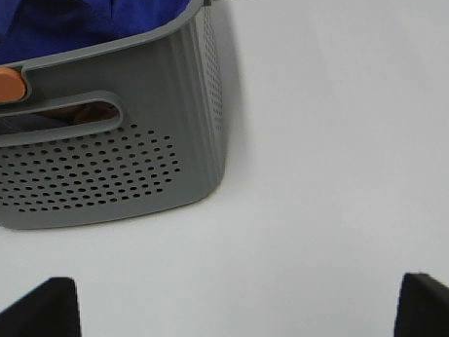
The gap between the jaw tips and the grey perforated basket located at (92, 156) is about 28.6 cm.
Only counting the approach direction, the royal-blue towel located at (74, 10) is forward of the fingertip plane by 40.7 cm.
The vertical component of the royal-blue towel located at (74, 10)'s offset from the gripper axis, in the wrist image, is 6.3 cm up.
